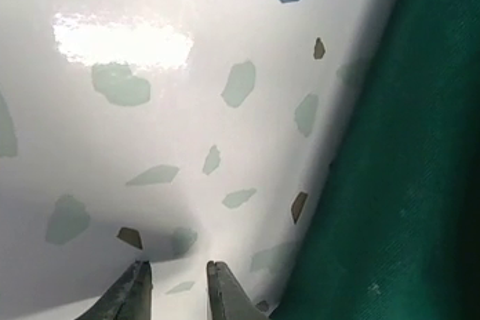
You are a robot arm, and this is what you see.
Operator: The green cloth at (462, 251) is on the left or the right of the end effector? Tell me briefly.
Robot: The green cloth at (462, 251) is positioned to the gripper's right.
